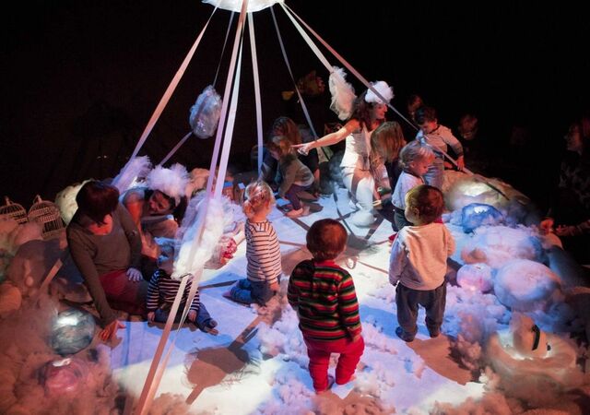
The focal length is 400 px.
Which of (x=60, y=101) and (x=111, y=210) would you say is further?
(x=60, y=101)

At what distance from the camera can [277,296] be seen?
311 cm

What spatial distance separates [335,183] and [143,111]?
250 cm

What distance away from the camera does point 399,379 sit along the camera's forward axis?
246 cm

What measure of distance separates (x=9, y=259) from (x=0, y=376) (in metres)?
1.20

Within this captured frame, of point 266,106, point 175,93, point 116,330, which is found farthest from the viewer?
point 266,106

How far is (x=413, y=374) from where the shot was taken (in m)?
2.49

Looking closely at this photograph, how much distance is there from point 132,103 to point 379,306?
363 cm

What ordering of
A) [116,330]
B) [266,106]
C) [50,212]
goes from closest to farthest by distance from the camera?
1. [116,330]
2. [50,212]
3. [266,106]

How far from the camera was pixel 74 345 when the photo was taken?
251 centimetres

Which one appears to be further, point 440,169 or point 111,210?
point 440,169

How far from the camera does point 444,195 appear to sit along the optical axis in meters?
4.46

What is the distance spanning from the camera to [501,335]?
247cm

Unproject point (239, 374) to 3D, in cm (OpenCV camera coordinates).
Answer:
(-35, 104, 251)

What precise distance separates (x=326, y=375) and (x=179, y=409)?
841mm

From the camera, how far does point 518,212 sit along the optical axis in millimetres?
3887

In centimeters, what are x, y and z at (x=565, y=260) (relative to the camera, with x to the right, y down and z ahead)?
(210, 41, 312)

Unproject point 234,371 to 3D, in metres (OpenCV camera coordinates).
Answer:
(-0.38, 1.03, 2.53)

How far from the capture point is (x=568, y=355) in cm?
228

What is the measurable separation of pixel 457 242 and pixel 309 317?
7.51ft

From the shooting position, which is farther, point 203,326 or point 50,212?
point 50,212

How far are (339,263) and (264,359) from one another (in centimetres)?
129

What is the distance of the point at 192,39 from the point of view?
5.02 meters
